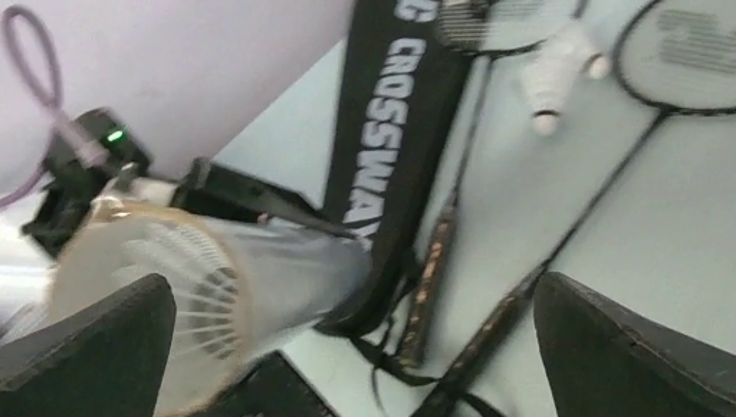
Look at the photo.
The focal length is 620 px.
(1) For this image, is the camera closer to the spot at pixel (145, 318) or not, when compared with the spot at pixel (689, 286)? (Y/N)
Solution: Y
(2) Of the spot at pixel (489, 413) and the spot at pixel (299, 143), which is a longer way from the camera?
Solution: spot at pixel (299, 143)
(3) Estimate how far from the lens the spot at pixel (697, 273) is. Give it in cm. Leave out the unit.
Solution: 53.0
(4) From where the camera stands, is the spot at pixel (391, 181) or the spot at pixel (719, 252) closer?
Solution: spot at pixel (719, 252)
